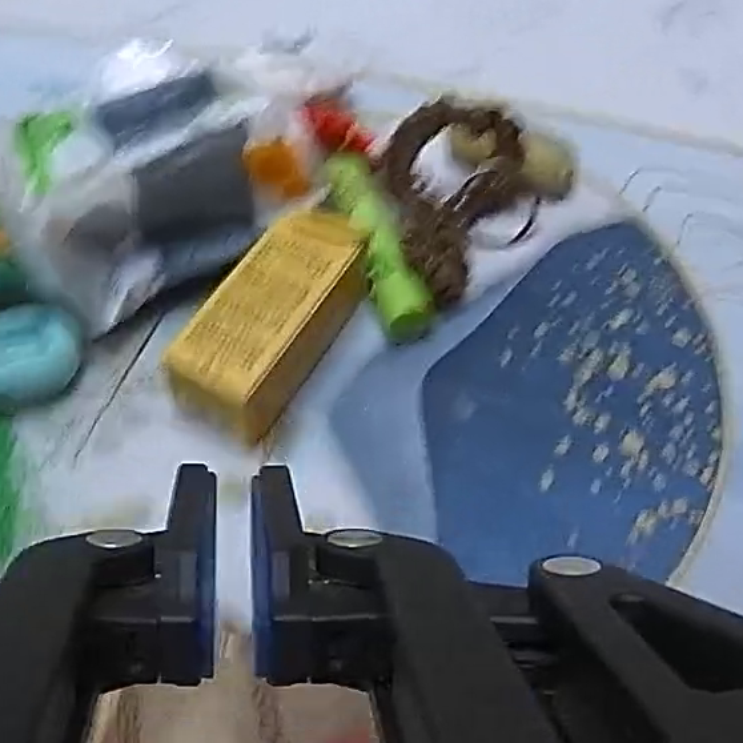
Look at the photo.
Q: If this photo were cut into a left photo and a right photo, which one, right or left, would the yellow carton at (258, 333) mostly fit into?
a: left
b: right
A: a: left
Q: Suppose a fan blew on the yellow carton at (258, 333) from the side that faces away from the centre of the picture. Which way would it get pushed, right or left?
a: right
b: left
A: a: right
